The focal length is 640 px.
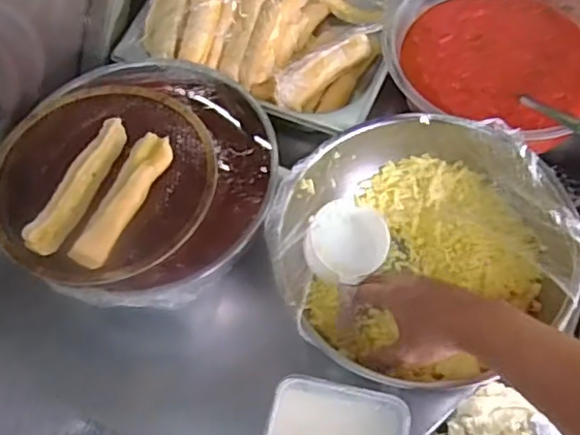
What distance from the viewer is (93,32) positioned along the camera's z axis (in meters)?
0.859

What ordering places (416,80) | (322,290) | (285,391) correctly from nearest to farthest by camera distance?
(285,391), (322,290), (416,80)

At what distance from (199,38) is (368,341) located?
43.9 cm

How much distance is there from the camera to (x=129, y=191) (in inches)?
26.47

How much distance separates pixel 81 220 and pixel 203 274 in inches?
5.51

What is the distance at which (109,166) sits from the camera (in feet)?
2.297

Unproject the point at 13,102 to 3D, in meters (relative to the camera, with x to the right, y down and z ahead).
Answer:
(-0.325, -0.135, 0.756)

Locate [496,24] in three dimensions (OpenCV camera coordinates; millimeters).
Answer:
(268, -251, 830)

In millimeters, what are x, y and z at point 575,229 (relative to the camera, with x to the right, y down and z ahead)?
(286, 12, 640)

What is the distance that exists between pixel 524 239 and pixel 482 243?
2.23 inches

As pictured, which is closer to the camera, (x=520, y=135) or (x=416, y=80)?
(x=520, y=135)

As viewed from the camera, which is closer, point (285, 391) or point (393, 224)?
point (285, 391)

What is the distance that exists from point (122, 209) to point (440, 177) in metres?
0.370

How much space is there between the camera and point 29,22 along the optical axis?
0.836 metres

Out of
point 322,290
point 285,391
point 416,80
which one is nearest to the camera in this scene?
point 285,391

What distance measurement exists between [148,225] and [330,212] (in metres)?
0.215

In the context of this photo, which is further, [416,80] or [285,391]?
[416,80]

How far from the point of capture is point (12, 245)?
0.663 meters

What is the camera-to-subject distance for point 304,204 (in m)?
0.687

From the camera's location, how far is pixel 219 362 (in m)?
0.769

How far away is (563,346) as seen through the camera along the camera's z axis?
470 mm

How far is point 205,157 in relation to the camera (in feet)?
2.325

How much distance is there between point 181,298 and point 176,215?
89mm
